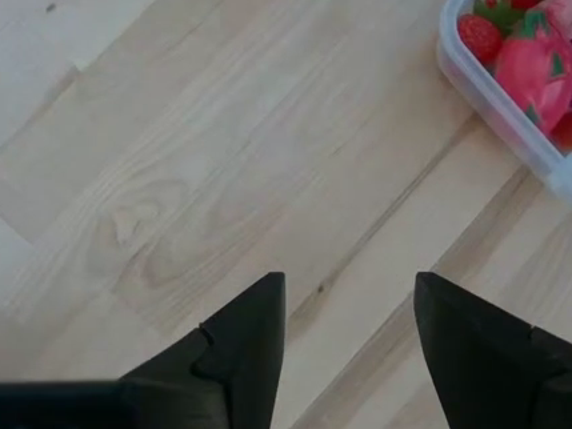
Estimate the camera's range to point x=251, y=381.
Estimated at 72 mm.
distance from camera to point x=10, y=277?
Close to 253 mm.
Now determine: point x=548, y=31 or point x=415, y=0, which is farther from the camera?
It would be point x=415, y=0.
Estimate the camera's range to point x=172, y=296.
It's roughly 259 mm from the lens.
